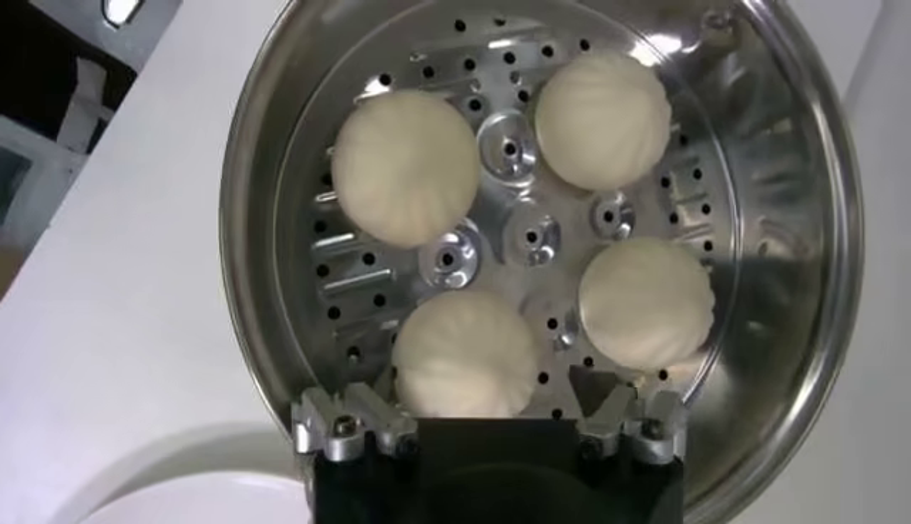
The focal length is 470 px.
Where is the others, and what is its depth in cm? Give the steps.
Pixel: (406, 168)
Endpoints: (382, 96), (429, 239)
Apparent size = √((429 − 382)² + (239 − 96)²) = 151 px
True size ≈ 6.9 cm
Distance = focal length × true size / apparent size = 470 × 6.9 / 151 = 21.5 cm
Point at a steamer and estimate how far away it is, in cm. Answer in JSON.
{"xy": [244, 242], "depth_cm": 17.5}
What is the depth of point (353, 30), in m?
0.228
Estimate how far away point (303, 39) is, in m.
0.187
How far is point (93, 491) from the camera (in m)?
0.349
